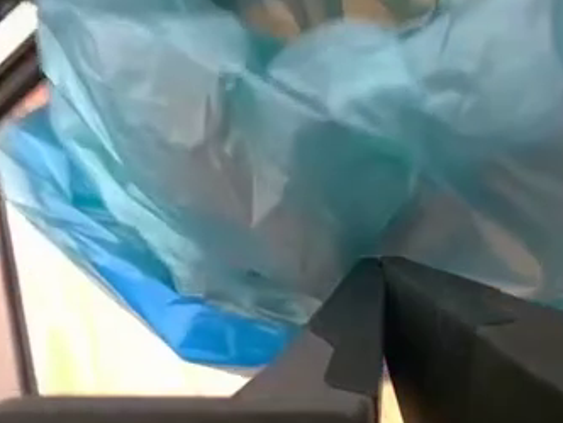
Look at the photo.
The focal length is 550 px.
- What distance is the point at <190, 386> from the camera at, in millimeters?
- 407 mm
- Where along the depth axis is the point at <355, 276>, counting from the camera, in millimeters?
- 95 mm
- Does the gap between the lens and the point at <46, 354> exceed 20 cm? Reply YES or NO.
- YES
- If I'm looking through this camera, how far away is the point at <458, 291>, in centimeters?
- 7.9 cm
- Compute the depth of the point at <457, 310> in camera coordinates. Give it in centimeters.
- 6.8 cm
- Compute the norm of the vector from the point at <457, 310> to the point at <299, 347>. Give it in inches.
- 0.8 in
